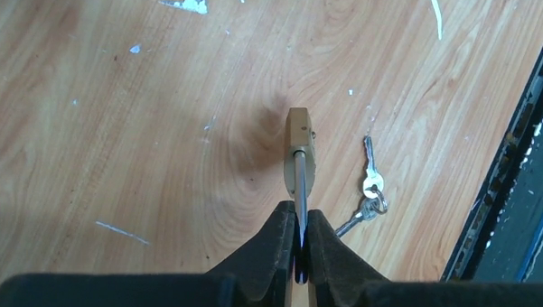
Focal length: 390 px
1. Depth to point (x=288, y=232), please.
approx. 11.5cm
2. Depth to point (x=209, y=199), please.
approx. 17.3cm
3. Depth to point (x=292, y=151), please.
approx. 15.1cm
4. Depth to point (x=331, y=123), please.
approx. 19.5cm
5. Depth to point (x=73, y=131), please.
approx. 14.5cm
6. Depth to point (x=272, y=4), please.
approx. 17.0cm
